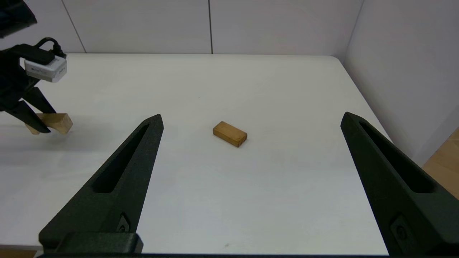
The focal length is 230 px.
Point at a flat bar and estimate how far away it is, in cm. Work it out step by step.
Location: (230, 134)
Edges: (214, 126), (244, 141)
Span in the image = sqrt((244 - 214)^2 + (141 - 126)^2) = 34 px
Physical span ≈ 6.0 cm
Depth = focal length * physical span / span in the image = 230 * 6.0 / 34 = 40.6 cm
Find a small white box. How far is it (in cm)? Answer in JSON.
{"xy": [46, 68], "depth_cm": 30.7}
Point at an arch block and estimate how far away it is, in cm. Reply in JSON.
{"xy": [57, 123], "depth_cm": 37.8}
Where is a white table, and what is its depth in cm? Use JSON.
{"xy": [222, 201], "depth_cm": 31.5}
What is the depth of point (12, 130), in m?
0.431
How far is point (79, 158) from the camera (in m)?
0.376
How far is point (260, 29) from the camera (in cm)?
59.6
